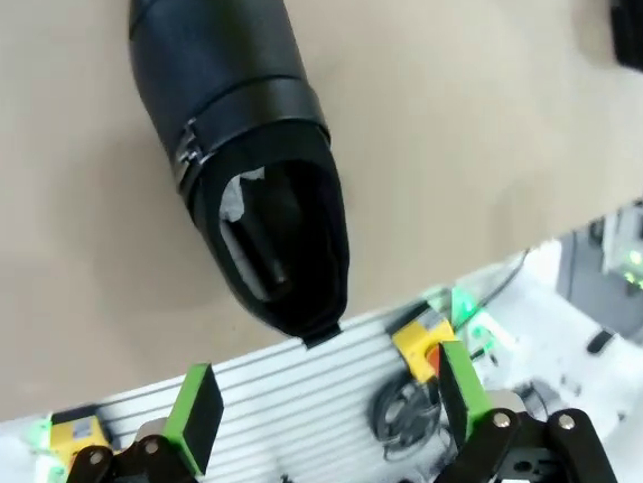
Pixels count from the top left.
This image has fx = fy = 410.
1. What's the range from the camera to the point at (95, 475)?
7.8 centimeters.
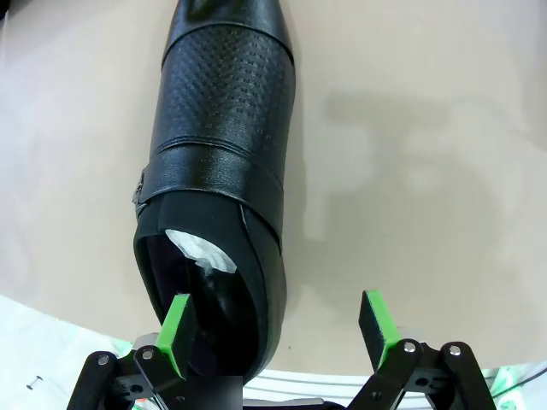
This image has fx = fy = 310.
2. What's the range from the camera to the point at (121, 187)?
24.3 centimeters.
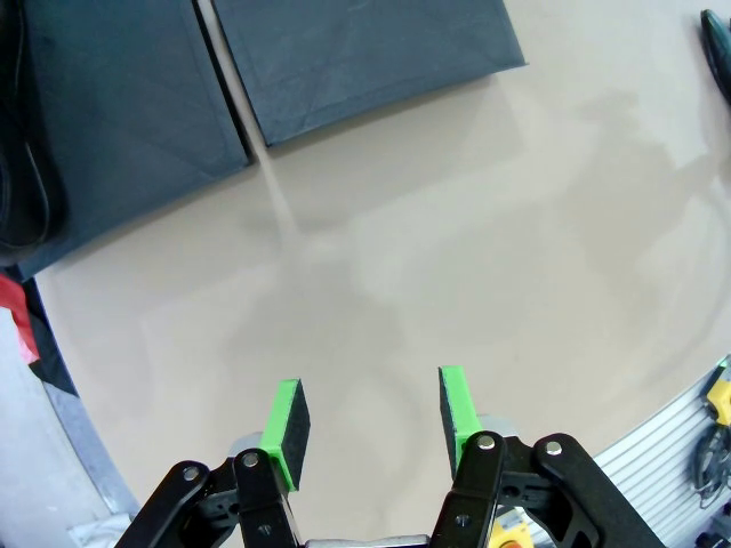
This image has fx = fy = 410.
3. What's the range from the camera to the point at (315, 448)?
35.3 centimeters.
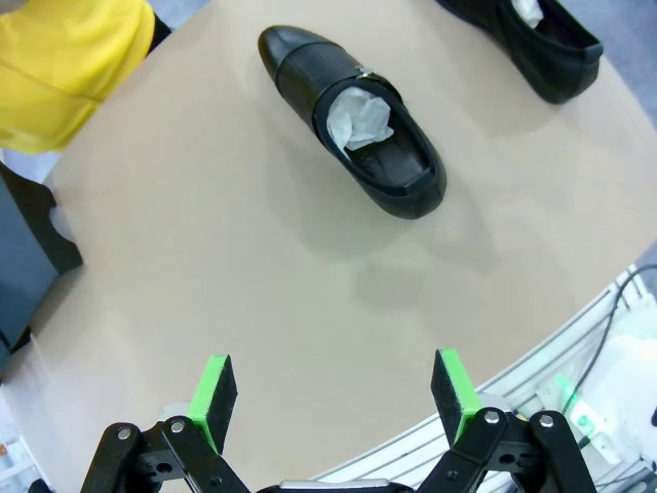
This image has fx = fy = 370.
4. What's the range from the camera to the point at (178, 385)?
43.9 centimeters.
